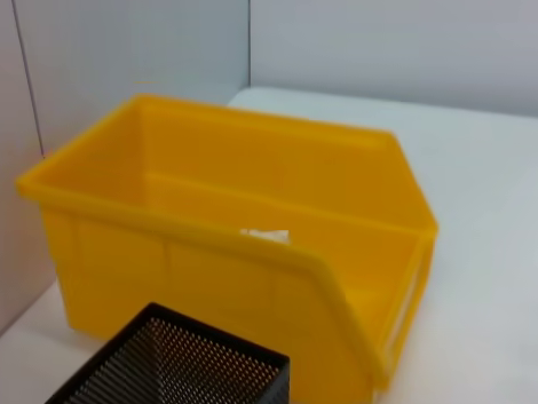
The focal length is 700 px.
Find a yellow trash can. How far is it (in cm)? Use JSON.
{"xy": [147, 160], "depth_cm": 51.7}
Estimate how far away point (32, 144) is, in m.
0.473
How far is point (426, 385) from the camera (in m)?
0.420
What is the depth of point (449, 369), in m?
0.430
